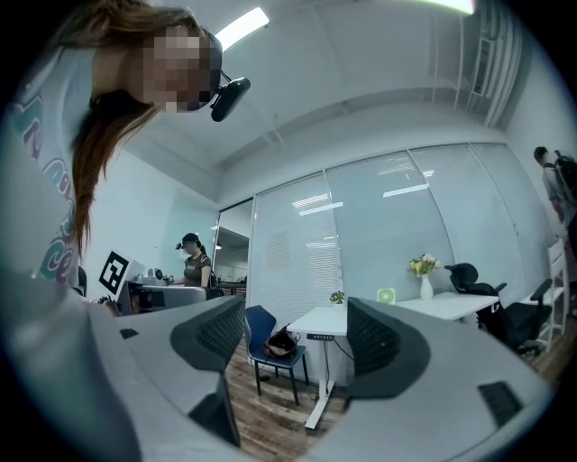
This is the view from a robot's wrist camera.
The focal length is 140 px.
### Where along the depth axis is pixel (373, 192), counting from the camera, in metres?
About 1.27 meters.

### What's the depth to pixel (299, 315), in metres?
About 1.22 meters.

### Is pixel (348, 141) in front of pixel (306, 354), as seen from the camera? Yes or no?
No.

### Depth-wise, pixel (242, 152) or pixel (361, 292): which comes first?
Pixel (361, 292).

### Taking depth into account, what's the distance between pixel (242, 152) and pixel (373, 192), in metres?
About 2.53 meters.

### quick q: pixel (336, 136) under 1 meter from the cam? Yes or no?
No.

